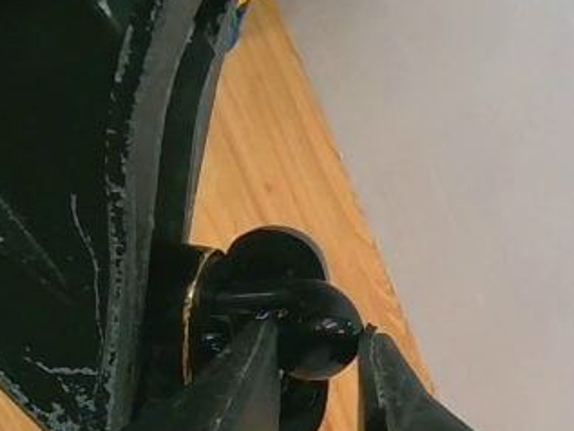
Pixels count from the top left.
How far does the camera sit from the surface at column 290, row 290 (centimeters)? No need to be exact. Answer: 14 centimeters.
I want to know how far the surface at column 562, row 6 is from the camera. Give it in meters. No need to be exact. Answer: 0.53 meters.
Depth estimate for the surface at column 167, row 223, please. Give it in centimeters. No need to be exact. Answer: 15 centimeters.
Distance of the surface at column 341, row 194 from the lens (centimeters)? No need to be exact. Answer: 69 centimeters.
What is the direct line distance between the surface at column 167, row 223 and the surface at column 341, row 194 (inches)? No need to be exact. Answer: 21 inches.
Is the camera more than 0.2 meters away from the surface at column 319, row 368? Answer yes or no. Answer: No.
